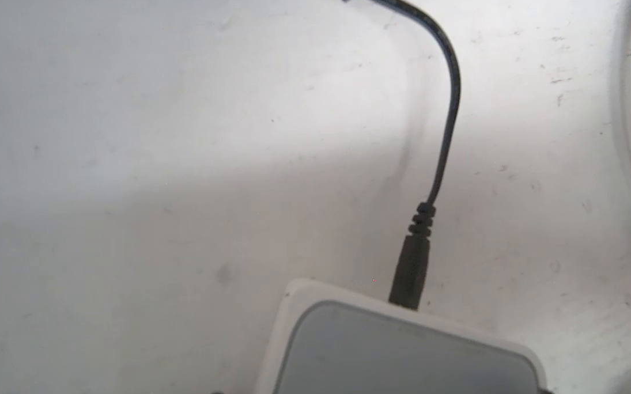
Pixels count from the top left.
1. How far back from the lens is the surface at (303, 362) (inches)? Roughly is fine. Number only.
3
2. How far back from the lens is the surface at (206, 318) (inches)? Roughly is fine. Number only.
4
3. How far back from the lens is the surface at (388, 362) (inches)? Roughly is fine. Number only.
3
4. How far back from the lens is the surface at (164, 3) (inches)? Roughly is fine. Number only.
4
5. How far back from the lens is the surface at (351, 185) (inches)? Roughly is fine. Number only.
4
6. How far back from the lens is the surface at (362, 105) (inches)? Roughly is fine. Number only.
4
